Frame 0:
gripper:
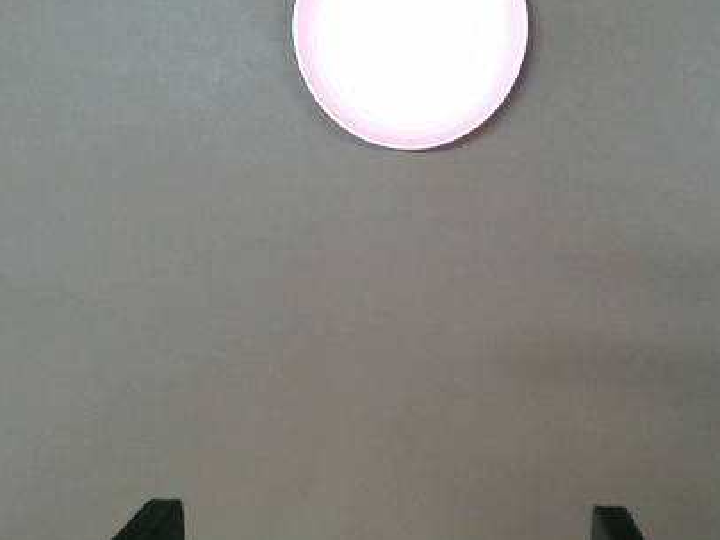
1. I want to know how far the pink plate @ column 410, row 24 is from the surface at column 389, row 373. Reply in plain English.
My estimate is 0.321 m.
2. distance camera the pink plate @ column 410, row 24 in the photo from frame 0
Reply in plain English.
The camera is 0.601 m from the pink plate @ column 410, row 24 in the photo from frame 0.
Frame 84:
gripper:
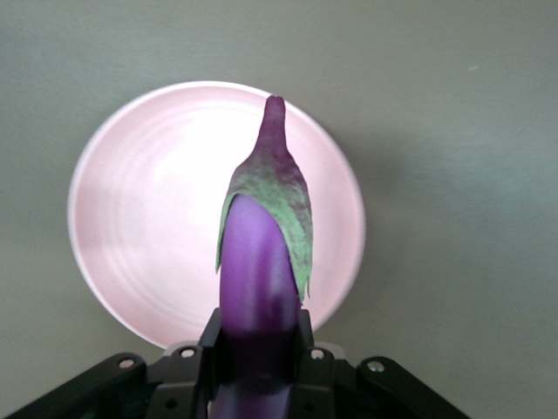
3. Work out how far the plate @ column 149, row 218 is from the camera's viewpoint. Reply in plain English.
I'd say 0.249 m.
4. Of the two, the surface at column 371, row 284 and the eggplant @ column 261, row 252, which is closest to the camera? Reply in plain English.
The eggplant @ column 261, row 252, it seems.
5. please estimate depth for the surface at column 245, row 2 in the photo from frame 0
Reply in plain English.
I'd estimate 0.626 m.
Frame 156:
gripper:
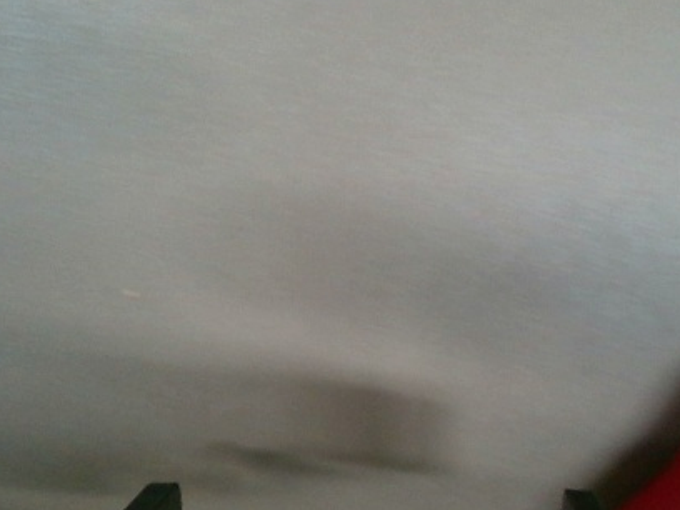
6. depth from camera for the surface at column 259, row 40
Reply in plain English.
Looks like 0.159 m.
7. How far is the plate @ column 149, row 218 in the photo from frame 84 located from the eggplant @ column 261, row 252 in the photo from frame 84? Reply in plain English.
0.161 m or so.
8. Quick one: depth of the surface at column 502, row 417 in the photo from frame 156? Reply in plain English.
Estimated at 0.179 m.
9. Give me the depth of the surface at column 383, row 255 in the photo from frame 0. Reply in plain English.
0.648 m from the camera.
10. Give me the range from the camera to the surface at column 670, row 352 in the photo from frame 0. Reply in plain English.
It's about 0.623 m away.
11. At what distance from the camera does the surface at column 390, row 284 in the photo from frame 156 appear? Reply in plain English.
Maybe 0.170 m.
